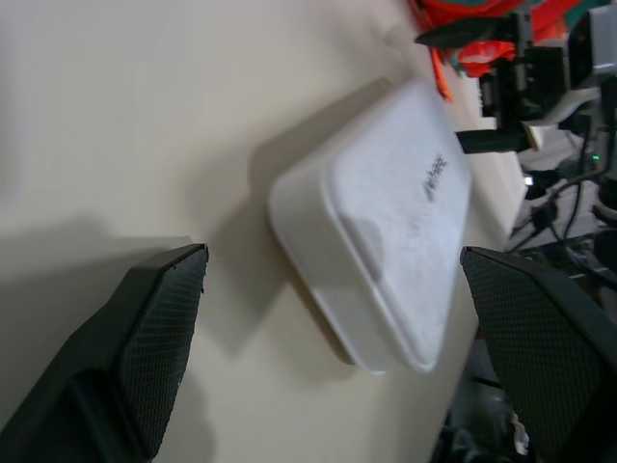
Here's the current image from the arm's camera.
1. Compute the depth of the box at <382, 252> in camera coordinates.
approximately 4.7 in
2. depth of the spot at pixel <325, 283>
approximately 4.9 in
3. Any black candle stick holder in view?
no
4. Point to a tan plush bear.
not in view
